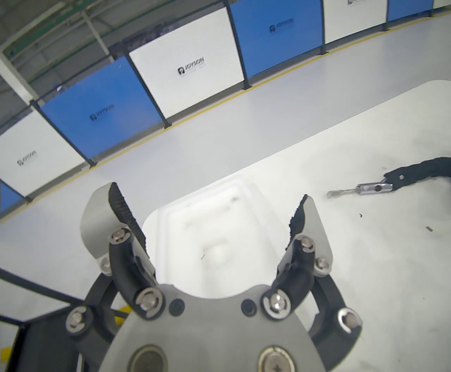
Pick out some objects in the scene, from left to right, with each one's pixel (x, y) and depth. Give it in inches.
- blue partition panel: [110, 106], 93.0 in
- white partition panel: [191, 63], 89.4 in
- white plastic tray: [222, 239], 11.4 in
- blue partition panel: [270, 33], 89.5 in

